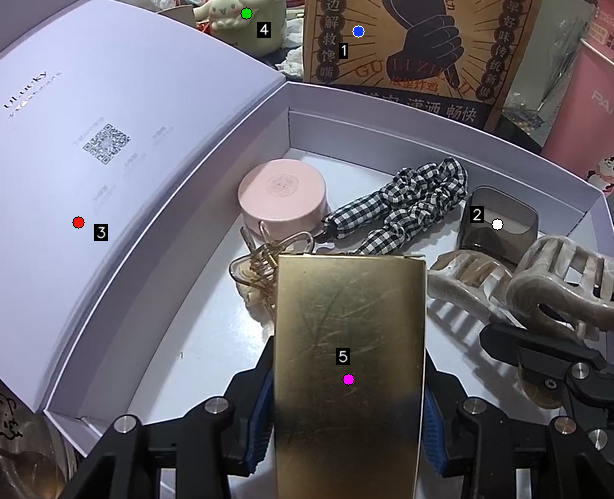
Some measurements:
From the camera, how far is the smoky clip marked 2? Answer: The smoky clip marked 2 sits about 0.145 m away.
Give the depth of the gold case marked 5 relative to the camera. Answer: It's 0.084 m away.
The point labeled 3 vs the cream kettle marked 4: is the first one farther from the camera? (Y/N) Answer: N
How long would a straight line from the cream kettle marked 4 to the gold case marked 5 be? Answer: About 0.357 m apart.
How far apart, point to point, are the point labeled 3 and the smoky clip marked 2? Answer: Close to 0.201 m.
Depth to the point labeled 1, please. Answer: It's about 0.163 m away.
